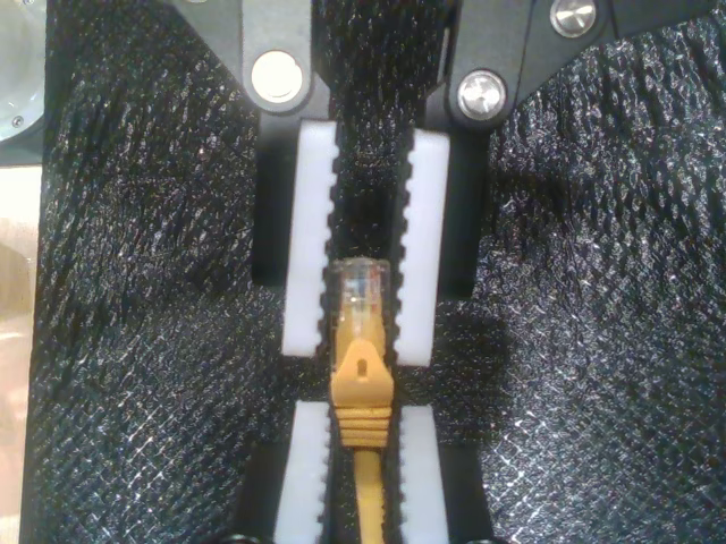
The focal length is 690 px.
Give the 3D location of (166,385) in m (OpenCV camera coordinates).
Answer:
(-0.114, 0.065, 0.385)

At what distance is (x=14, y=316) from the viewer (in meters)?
0.434

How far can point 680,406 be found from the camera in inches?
13.86

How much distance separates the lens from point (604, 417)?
0.356 m

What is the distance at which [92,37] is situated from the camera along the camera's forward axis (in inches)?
16.13

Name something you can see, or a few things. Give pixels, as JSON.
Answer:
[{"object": "plug", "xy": [363, 289]}]

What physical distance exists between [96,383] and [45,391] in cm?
3.0

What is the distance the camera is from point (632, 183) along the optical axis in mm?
361

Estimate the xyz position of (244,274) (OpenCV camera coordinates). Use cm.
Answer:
(-7.1, 0.3, 38.6)

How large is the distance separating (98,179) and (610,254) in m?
0.288

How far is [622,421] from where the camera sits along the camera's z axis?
1.162ft

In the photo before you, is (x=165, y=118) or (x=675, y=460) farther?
(x=165, y=118)

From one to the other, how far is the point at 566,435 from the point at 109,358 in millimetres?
252

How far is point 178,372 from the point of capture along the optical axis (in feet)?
1.264

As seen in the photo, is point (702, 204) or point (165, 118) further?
point (165, 118)

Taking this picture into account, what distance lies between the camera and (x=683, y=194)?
0.355 metres

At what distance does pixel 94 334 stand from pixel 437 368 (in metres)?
0.194
